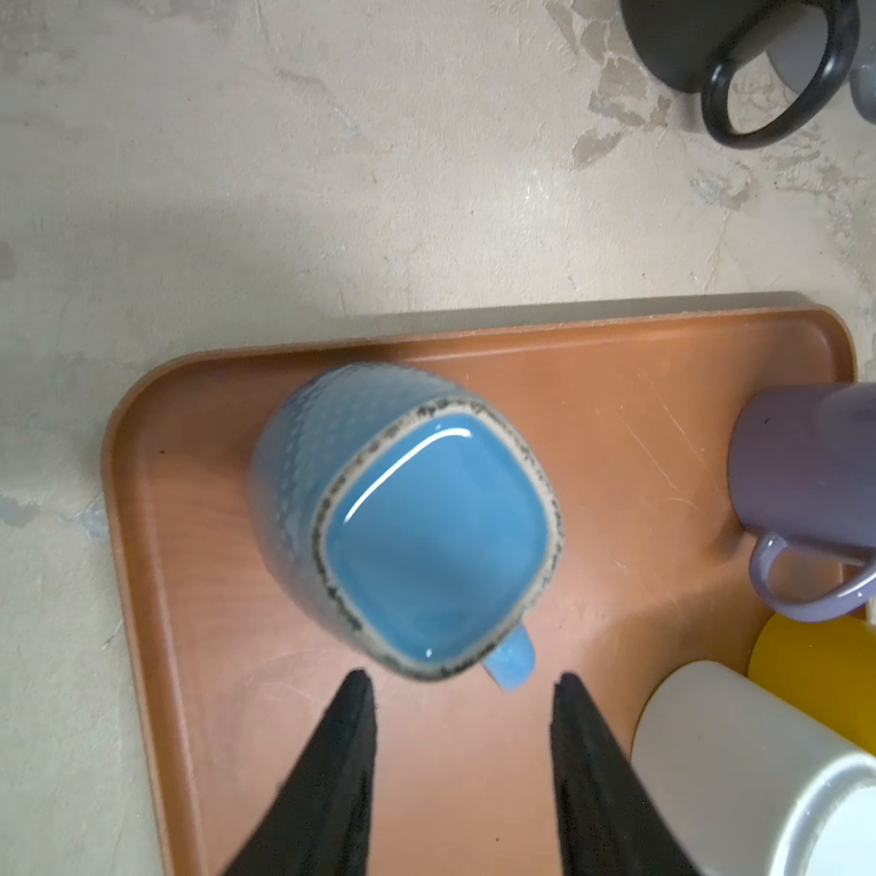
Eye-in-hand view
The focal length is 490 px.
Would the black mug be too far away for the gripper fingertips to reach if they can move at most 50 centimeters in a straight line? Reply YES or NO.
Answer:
NO
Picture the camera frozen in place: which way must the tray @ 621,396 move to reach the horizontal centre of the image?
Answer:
left
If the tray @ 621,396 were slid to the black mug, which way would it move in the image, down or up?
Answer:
up
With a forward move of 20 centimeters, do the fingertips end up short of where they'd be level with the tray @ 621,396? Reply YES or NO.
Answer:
NO
